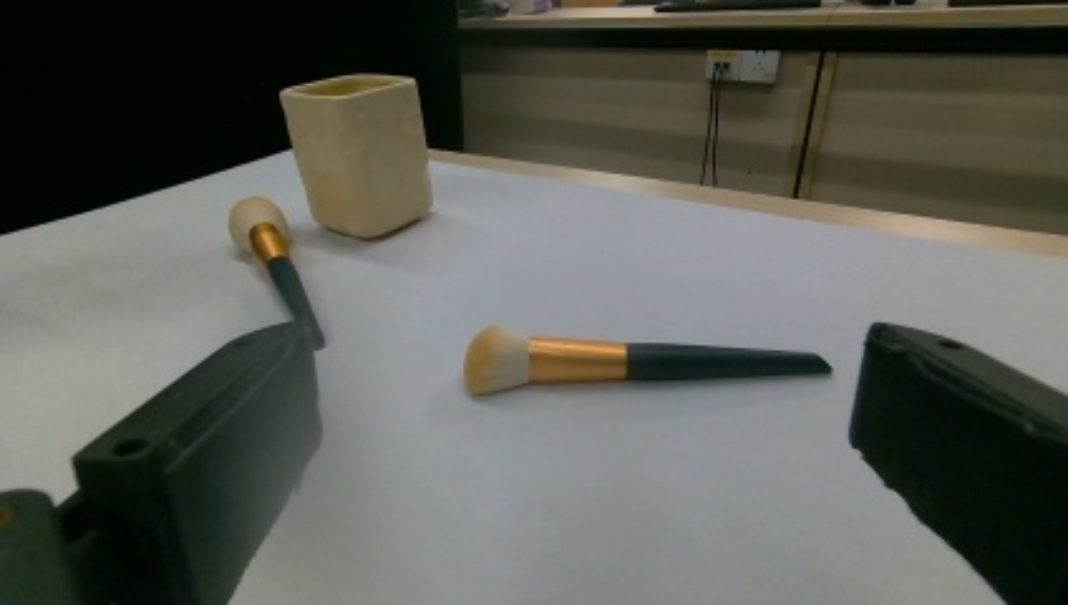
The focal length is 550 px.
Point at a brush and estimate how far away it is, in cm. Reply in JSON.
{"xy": [512, 359], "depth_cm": 25.2}
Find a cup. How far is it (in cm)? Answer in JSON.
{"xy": [353, 114], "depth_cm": 37.3}
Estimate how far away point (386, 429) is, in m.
0.242
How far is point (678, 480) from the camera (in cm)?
20.8
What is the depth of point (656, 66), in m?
1.443
